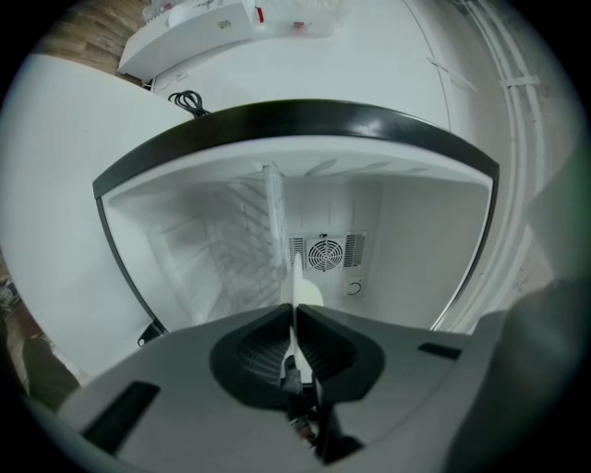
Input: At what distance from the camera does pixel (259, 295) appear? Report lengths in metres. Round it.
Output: It's about 0.37 metres away.
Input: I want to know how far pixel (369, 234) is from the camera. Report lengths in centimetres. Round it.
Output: I'd estimate 31 centimetres.
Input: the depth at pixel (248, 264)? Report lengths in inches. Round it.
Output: About 13 inches.
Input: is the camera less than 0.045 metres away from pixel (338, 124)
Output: no
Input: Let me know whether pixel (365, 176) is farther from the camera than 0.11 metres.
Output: yes
